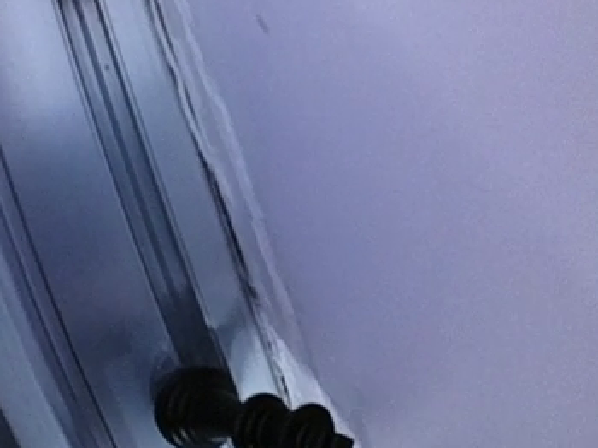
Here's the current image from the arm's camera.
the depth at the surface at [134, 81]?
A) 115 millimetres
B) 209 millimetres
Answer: A
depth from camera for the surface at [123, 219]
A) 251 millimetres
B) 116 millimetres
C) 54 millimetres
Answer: B
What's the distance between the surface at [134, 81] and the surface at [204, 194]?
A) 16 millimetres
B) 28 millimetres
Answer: B
